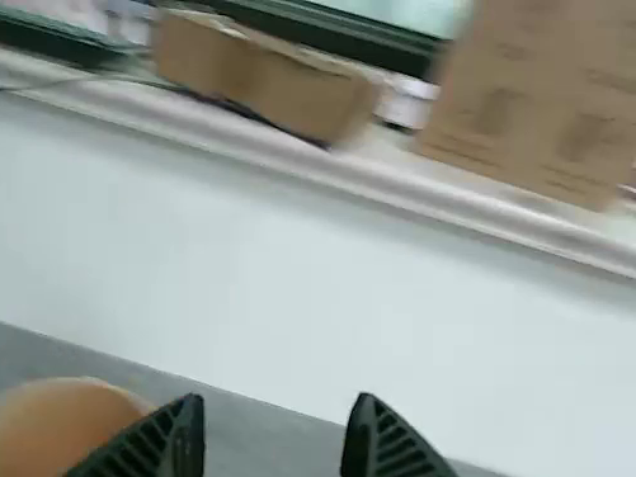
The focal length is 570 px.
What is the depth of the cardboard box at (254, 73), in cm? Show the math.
True span ≈ 17.5 cm
Edges: (154, 38), (370, 115)
Span in the image = √((370 − 154)² + (115 − 38)²) = 229 px
Distance from the camera = focal length × true span ÷ span in the image = 570 × 17.5 ÷ 229 = 43.6 cm
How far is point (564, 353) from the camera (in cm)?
50.2
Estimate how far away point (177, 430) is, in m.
0.115
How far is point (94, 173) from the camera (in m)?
0.498
